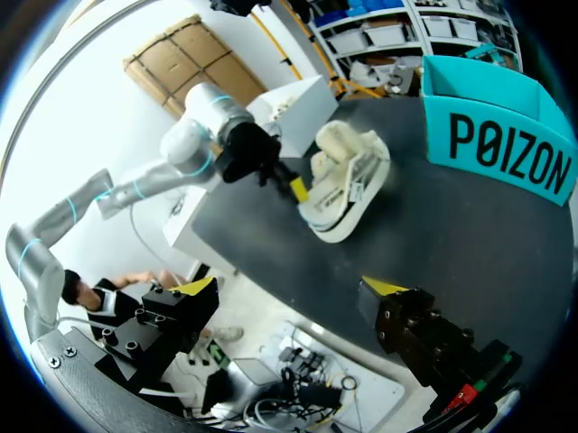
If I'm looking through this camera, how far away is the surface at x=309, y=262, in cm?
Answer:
Roughly 34.9 centimeters from the viewpoint.
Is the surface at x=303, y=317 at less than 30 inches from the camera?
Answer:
no
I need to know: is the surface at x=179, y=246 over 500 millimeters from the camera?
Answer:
yes
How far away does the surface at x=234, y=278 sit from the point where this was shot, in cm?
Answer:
It's 149.7 centimeters away.
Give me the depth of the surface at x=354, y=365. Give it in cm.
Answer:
The surface at x=354, y=365 sits about 63.6 centimeters away.
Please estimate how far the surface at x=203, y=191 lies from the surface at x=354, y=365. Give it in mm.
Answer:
Straight line: 1353 millimeters.
